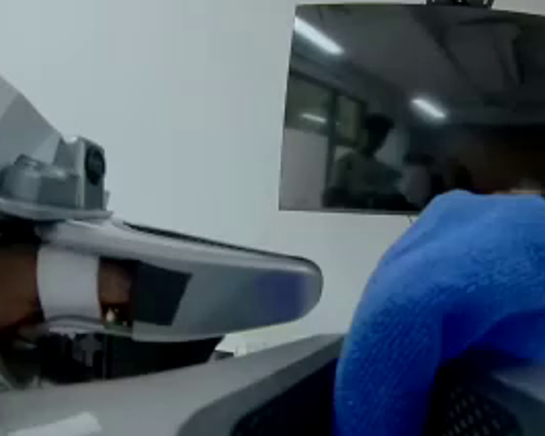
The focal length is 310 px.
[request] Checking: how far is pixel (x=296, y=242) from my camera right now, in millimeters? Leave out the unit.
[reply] 1336
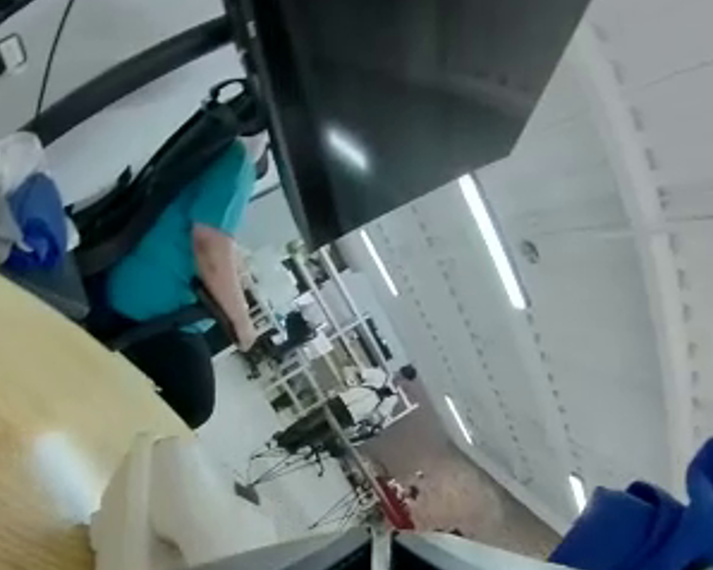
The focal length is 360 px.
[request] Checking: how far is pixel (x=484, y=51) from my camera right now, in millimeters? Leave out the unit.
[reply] 646
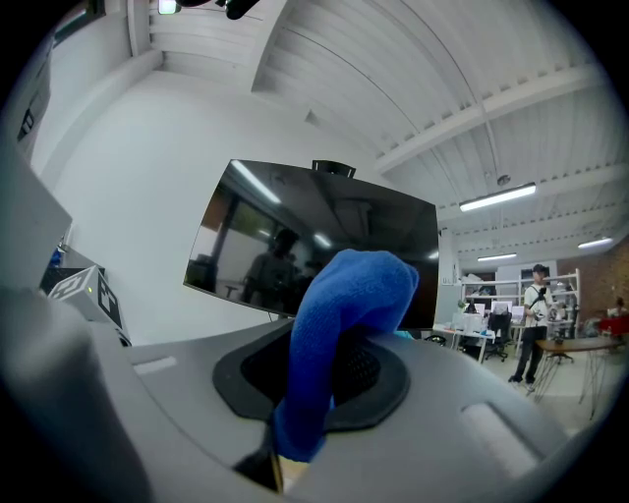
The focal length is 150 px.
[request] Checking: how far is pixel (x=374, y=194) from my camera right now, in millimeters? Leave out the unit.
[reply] 716
